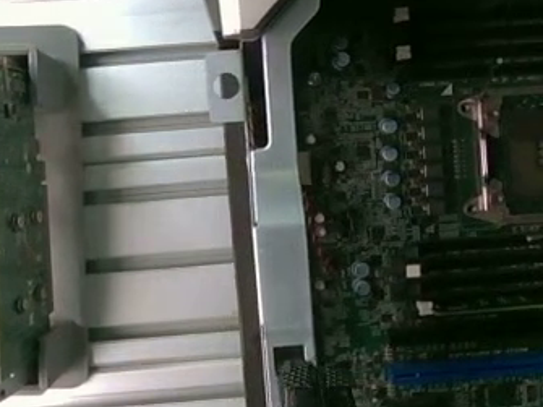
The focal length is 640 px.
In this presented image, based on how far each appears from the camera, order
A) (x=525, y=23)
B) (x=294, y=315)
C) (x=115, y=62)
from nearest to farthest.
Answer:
(x=294, y=315) → (x=525, y=23) → (x=115, y=62)

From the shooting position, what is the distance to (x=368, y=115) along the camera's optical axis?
1.146ft

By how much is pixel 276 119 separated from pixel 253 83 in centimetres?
1.4

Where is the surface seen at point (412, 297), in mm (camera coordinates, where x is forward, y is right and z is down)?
(345, 76, 51)

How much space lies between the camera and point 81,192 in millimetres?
368

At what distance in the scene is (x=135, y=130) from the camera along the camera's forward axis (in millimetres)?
369

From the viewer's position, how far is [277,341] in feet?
0.672

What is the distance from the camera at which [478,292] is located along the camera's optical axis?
346 mm

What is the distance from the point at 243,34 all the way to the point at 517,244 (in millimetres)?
217

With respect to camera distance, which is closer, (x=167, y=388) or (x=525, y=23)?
(x=525, y=23)

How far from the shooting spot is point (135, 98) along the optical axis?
368 mm

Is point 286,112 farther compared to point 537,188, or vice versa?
point 537,188

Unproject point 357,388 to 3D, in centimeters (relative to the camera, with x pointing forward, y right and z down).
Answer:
(35.7, 4.8, 10.3)

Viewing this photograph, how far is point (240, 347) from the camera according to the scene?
0.361m

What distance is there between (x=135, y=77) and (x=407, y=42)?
0.507ft

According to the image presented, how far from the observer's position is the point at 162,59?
36.7 centimetres

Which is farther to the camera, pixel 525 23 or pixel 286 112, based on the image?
pixel 525 23

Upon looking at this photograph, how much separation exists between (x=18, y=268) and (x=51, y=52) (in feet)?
0.415

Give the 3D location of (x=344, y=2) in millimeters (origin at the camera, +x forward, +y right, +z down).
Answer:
(344, 40, -109)

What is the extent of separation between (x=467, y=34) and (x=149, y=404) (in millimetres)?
276

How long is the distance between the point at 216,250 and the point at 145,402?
0.099 metres

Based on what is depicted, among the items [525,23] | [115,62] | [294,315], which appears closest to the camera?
[294,315]

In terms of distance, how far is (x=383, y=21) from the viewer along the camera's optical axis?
1.131 feet
